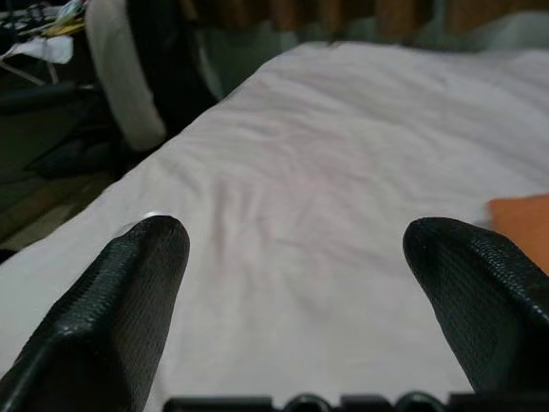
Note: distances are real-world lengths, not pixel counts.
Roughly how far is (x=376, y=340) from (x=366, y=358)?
2.1 cm

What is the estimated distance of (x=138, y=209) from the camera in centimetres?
57.6

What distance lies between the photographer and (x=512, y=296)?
0.064m

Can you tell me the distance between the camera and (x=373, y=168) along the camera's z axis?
55.0cm

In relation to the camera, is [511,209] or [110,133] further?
[110,133]

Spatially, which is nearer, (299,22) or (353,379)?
(353,379)

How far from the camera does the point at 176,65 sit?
914 mm

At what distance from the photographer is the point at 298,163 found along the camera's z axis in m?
0.587

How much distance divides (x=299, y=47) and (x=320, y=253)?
2.172ft

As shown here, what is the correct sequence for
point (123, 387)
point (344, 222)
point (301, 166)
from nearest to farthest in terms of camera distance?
point (123, 387) < point (344, 222) < point (301, 166)

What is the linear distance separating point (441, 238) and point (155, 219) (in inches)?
2.67

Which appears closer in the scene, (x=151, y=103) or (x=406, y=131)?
(x=406, y=131)

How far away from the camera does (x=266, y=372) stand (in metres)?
0.342

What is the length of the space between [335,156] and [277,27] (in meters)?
0.485

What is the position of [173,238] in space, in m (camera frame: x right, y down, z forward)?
(-0.024, 0.008, 0.092)

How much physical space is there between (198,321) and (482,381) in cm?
35.6

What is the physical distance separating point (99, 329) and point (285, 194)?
18.78 inches

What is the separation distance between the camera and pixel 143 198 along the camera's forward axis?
596mm

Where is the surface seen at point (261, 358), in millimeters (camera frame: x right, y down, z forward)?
(-12, 141, 353)

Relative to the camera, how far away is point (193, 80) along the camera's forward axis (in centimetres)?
100.3

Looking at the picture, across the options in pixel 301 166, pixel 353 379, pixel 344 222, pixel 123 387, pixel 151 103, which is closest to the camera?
pixel 123 387

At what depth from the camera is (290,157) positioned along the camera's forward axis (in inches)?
23.79

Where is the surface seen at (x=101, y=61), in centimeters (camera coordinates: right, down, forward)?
(-31.9, -26.6, 70.1)
